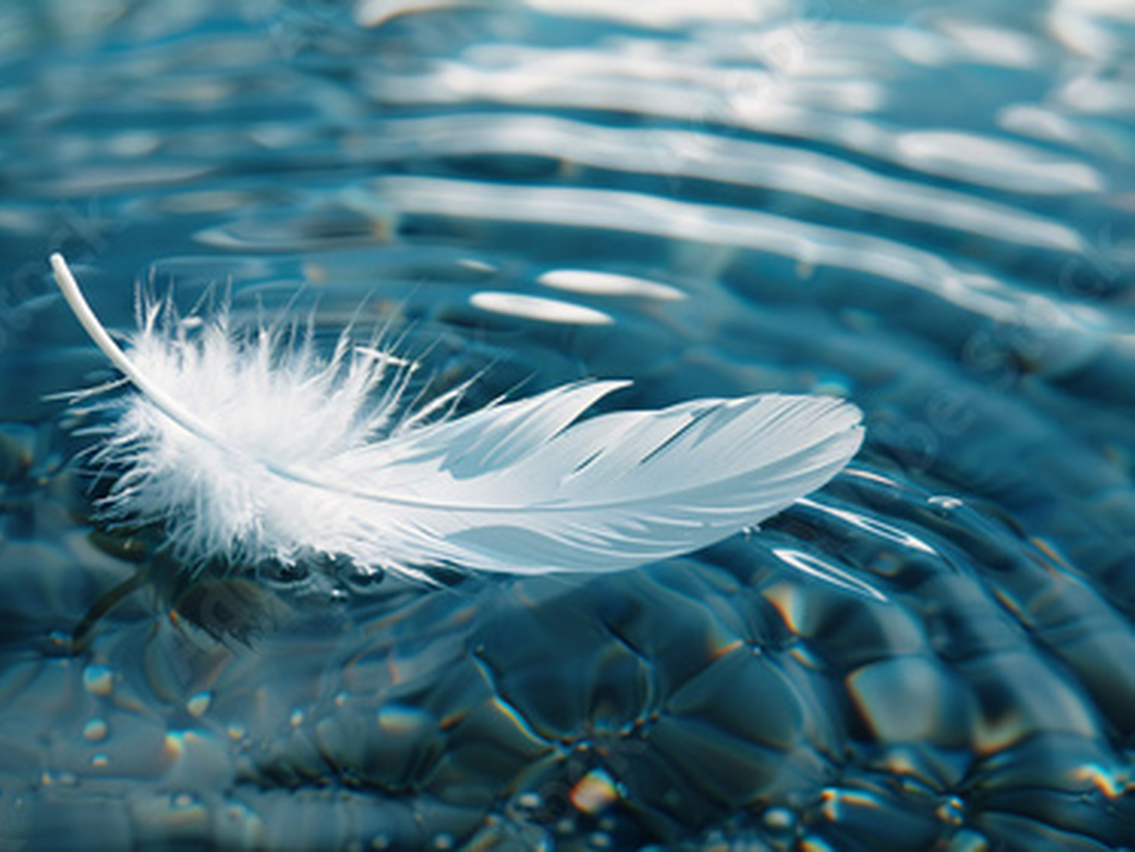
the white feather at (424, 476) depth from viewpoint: 30.1 centimeters
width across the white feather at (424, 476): 2.9 centimeters
